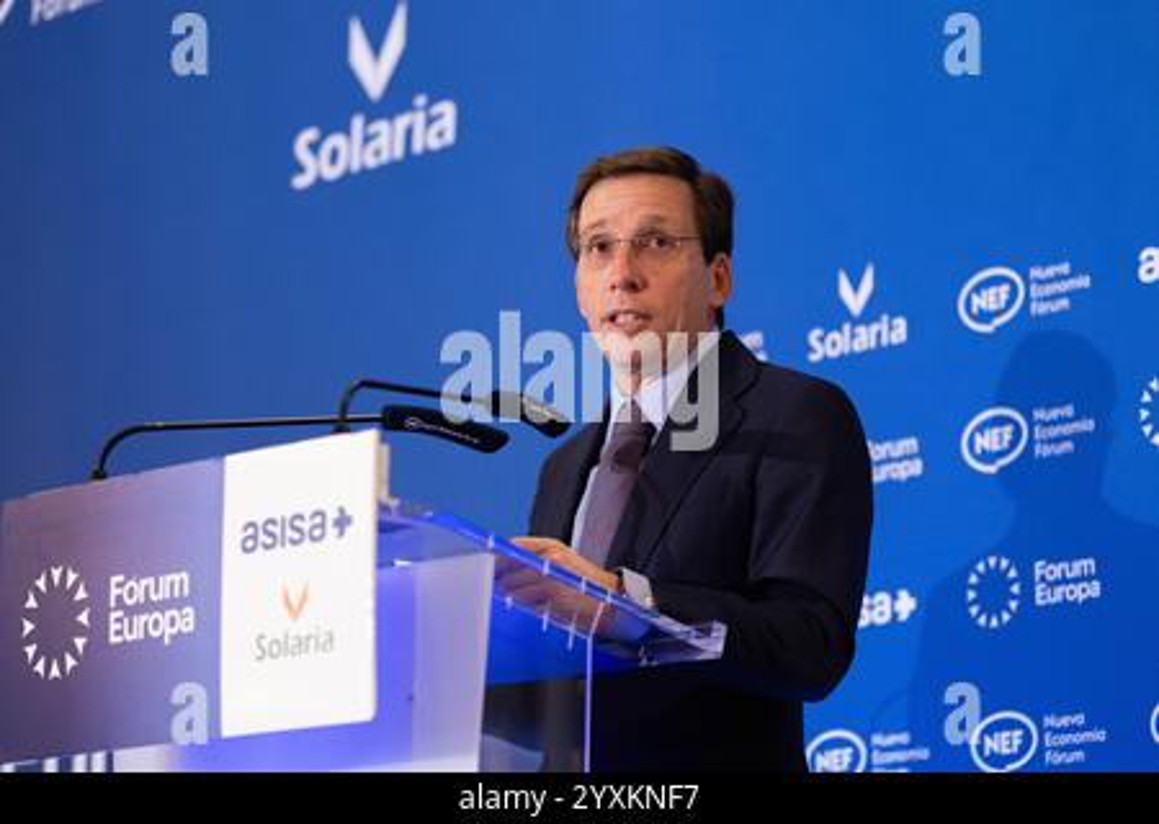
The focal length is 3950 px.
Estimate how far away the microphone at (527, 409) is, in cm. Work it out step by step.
Edges: (337, 404), (569, 423)
Real size parallel to the image plane ≈ 33.9 cm
Size in the image = sqrt((569 - 337)^2 + (423 - 404)^2) = 233 px
Distance from the camera = focal length * real size / size in the image = 3950 * 33.9 / 233 = 574.7 cm
